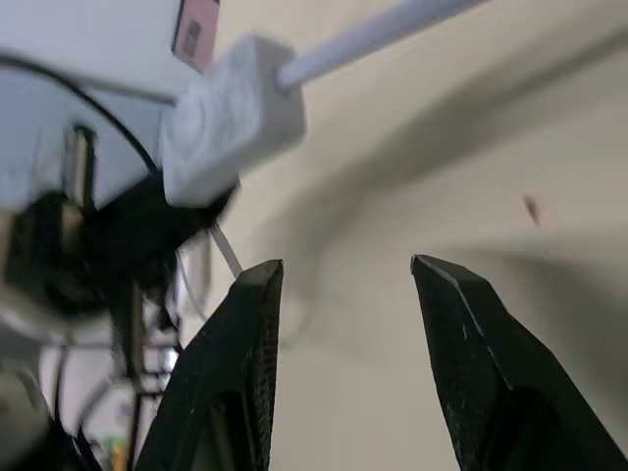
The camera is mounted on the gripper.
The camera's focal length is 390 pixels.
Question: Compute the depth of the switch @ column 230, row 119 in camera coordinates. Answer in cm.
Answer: 11.2

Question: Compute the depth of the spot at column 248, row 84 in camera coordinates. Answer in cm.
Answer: 10.6

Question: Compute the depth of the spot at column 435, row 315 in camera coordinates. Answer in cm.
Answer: 9.0

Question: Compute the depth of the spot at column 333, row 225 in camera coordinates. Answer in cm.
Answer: 20.1

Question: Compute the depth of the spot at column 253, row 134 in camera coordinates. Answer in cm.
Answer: 10.6

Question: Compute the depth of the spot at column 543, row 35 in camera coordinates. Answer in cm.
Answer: 10.8

